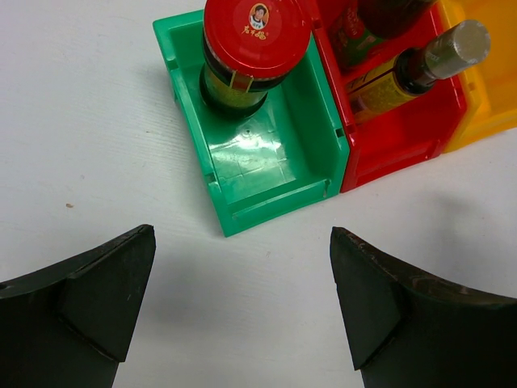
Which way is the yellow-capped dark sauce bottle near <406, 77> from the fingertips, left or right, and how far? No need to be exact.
Right: 5in.
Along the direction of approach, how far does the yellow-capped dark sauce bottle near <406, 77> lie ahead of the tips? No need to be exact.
5in.
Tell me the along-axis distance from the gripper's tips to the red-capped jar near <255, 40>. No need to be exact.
4in.
